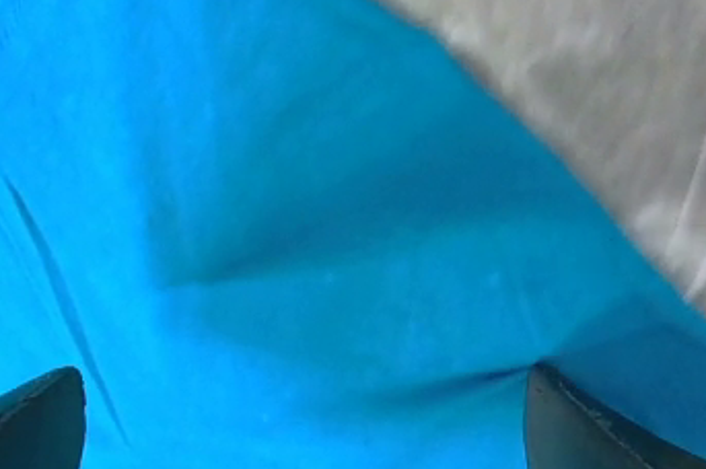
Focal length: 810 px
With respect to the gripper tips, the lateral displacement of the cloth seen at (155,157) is 2.7 centimetres left.
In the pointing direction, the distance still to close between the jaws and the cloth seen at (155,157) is 3.1 centimetres.
